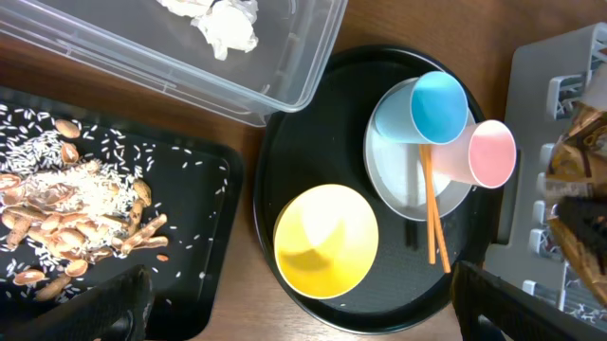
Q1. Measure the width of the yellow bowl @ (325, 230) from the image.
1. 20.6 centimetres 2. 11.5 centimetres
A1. 2

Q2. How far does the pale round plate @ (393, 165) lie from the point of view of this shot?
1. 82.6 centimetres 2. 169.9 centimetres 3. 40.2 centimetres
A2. 3

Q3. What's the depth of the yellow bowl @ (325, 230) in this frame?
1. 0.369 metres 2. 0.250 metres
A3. 1

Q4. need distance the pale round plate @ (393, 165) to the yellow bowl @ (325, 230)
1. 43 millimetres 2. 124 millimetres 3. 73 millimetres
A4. 2

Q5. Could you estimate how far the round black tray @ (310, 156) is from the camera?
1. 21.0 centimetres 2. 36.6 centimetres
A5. 2

